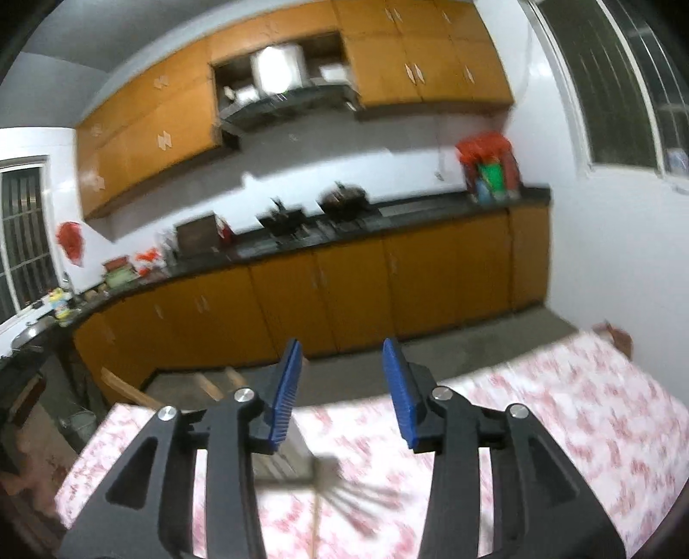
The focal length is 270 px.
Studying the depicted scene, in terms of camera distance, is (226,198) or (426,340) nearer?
(426,340)

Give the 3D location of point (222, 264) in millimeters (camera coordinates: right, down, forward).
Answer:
(-695, -95, 1419)

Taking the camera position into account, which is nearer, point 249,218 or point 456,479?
point 456,479

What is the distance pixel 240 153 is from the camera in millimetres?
1749

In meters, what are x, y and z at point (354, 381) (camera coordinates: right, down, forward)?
(0.066, 0.564, 1.403)

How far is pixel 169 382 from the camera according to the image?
1597 millimetres

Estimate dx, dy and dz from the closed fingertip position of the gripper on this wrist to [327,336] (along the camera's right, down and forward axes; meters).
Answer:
(-0.093, 0.298, 1.442)

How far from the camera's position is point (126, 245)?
1.939m

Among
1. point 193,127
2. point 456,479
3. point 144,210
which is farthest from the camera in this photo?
point 144,210

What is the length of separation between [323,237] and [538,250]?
140.1cm

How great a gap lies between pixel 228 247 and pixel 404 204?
1.337 meters

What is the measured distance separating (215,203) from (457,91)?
1937mm

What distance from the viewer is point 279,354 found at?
1616 mm

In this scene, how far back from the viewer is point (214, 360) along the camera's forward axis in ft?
5.379

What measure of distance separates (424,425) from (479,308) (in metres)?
1.695

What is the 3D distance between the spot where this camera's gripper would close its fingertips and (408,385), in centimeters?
4.8

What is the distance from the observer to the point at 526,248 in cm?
139.2

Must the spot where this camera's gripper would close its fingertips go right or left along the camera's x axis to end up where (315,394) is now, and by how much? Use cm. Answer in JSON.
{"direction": "left", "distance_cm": 14.9}

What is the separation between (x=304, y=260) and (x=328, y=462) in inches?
45.92

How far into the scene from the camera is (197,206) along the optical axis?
1861mm

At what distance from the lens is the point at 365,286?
57.87 inches

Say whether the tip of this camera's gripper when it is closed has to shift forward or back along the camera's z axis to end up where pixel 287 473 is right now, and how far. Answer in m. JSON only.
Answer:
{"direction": "forward", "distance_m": 0.158}

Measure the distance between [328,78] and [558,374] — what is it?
84.47 inches

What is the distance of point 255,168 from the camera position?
1.788 metres

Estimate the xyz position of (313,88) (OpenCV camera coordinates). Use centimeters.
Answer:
(-17.0, -111.2, 122.9)

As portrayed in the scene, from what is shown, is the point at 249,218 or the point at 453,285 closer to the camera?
the point at 453,285

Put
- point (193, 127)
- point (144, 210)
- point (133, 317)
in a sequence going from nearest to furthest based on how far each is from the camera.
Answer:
point (193, 127)
point (133, 317)
point (144, 210)
